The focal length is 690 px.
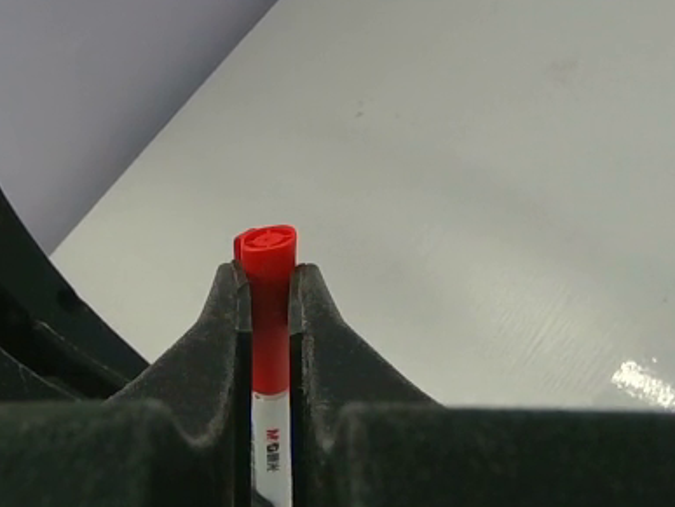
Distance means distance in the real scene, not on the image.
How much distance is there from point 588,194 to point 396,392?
433 mm

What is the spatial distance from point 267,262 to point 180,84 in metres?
0.702

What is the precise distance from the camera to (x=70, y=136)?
72.4 cm

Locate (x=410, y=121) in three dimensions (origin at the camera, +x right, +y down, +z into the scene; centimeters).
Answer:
(6.2, -11.4, 58.9)

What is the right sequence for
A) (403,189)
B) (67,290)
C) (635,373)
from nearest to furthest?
(67,290)
(635,373)
(403,189)

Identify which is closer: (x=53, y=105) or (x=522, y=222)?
(x=522, y=222)

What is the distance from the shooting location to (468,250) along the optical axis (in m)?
0.499

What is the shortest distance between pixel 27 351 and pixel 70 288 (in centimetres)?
2.2

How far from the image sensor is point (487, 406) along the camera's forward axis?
43.5 cm

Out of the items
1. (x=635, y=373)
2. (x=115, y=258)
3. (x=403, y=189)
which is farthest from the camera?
(x=115, y=258)

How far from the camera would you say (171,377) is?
0.281ft

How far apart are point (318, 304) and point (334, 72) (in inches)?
22.92

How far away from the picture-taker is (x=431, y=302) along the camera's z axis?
19.28 inches

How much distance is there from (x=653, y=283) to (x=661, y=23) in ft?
0.729

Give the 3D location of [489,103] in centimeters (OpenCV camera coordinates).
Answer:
(12.2, -12.2, 56.1)

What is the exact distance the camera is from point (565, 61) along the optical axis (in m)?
0.550

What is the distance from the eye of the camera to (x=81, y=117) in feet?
2.375

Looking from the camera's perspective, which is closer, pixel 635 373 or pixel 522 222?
pixel 635 373

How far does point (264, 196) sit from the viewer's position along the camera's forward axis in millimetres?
619

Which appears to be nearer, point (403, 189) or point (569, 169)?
point (569, 169)

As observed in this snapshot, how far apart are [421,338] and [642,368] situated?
0.446 ft

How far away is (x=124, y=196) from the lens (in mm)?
716

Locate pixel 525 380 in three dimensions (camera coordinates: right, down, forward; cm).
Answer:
(11.4, 7.7, 43.4)
